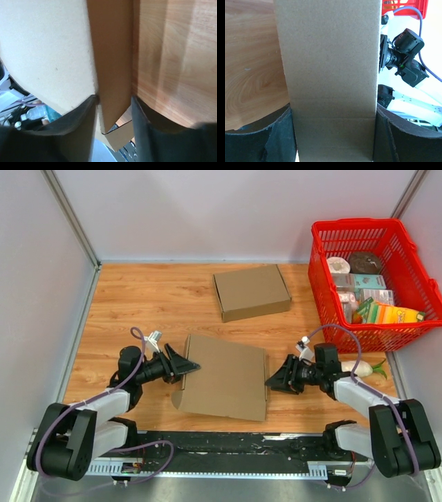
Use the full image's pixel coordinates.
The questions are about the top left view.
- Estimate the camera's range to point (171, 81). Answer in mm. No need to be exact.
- 139 millimetres
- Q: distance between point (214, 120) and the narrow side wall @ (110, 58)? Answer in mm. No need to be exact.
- 101 millimetres
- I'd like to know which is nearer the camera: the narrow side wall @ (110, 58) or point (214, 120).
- point (214, 120)
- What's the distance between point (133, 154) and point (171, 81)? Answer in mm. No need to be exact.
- 186 millimetres
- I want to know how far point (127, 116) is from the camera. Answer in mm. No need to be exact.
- 226 millimetres
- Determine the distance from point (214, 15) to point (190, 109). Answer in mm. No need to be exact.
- 76 millimetres
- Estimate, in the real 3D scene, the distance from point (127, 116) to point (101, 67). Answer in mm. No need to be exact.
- 106 millimetres
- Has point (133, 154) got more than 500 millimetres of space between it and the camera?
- no
